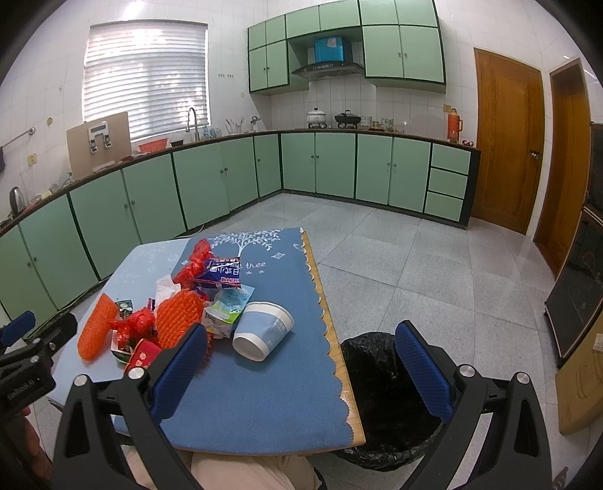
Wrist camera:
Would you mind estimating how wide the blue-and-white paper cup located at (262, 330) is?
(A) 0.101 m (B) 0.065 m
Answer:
(B) 0.065 m
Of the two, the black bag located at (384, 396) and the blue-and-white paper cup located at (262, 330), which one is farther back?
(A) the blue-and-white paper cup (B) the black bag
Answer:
(B) the black bag
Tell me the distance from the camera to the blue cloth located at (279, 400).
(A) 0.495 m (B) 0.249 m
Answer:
(B) 0.249 m
